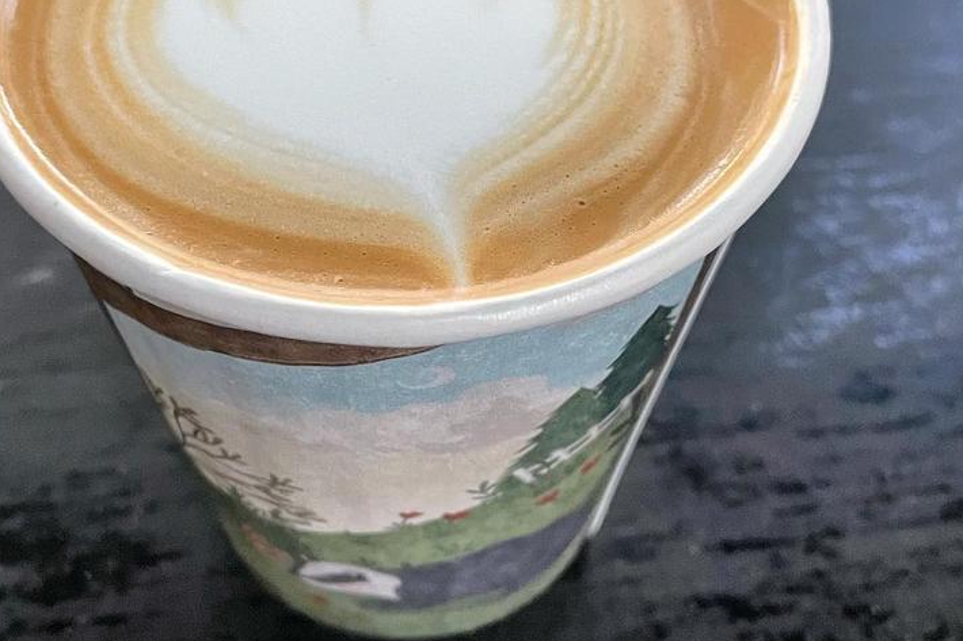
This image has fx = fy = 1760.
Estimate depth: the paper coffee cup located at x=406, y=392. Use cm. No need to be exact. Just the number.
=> 18
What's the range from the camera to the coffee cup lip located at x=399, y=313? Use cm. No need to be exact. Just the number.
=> 17
